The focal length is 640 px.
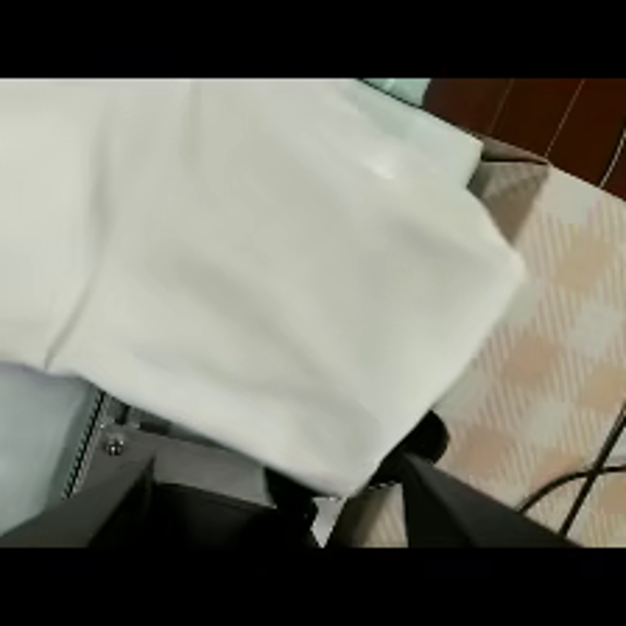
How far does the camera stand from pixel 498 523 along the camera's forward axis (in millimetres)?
143

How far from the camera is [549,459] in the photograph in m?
0.510

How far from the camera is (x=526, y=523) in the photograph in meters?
0.144

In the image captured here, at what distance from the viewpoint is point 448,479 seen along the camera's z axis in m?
0.174

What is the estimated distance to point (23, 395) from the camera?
1.176 feet

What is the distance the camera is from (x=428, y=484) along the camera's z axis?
17.0 centimetres

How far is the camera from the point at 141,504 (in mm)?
180
